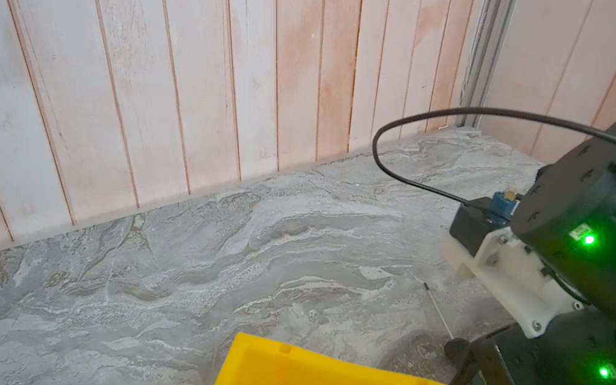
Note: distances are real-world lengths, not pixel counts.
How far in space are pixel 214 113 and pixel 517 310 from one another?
0.426 meters

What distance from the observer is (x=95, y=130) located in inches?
18.90

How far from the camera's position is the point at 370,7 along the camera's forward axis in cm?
61.6

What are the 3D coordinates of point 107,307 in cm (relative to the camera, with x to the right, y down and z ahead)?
(-18.8, 10.2, 38.1)

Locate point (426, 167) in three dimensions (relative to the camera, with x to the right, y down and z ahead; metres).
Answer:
(0.183, -0.033, 0.638)

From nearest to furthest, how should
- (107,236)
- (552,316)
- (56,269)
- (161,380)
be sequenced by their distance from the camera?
1. (552,316)
2. (161,380)
3. (56,269)
4. (107,236)

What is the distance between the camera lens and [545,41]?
68.9 cm

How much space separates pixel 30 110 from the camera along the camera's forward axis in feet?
1.436

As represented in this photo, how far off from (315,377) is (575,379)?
0.148m

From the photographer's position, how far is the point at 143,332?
1.187 ft

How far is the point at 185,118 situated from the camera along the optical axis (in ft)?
1.743

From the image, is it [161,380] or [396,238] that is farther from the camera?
[396,238]

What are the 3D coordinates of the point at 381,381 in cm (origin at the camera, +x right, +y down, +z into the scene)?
(4.5, 11.1, 25.0)

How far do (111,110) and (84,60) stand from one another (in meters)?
0.056

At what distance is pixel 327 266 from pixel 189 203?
0.650 ft

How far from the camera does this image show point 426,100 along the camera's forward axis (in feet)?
2.499

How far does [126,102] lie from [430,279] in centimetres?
39.3

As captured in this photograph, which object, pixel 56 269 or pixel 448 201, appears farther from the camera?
pixel 448 201

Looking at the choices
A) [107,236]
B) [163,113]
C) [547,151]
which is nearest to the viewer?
[107,236]

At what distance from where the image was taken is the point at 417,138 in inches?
28.46

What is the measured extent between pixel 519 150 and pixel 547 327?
593 mm

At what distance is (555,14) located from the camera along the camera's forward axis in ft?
2.203
